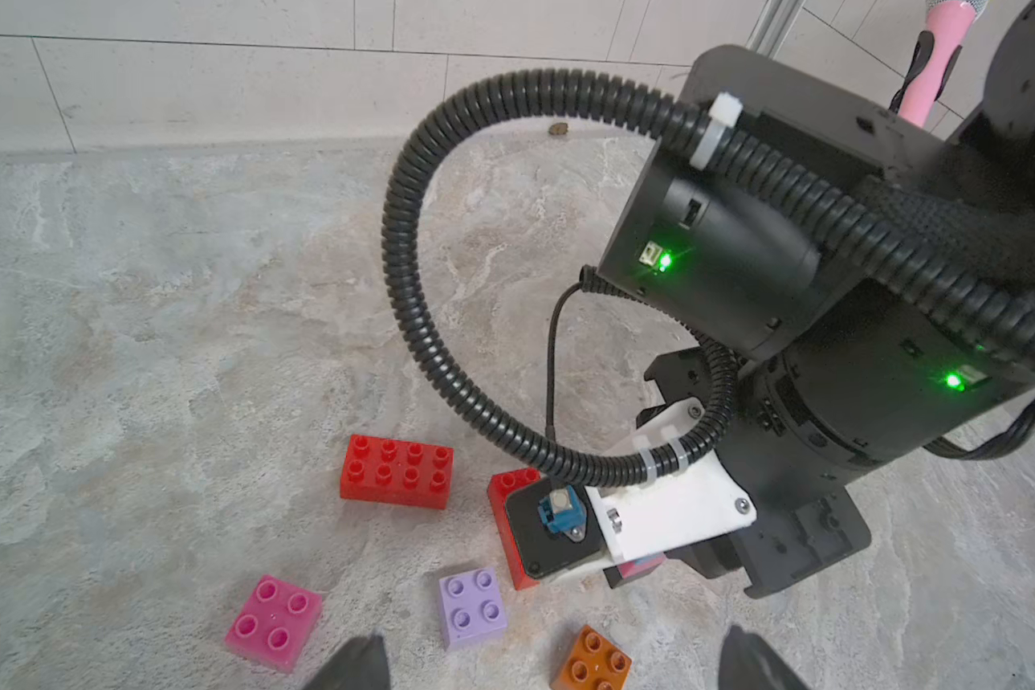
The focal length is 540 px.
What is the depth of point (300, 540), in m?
0.295
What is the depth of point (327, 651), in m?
0.268
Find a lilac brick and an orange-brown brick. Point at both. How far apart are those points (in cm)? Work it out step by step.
Lilac brick: pixel (474, 619), depth ≈ 27.9 cm
Orange-brown brick: pixel (592, 676), depth ≈ 28.0 cm
Gap across the image ≈ 6.7 cm
Depth gap = 28.0 - 27.9 = 0.1 cm
Distance = sqrt(gap across the image^2 + depth gap^2) = sqrt(6.7^2 + 0.1^2) = 6.7 cm
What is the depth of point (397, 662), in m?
0.274
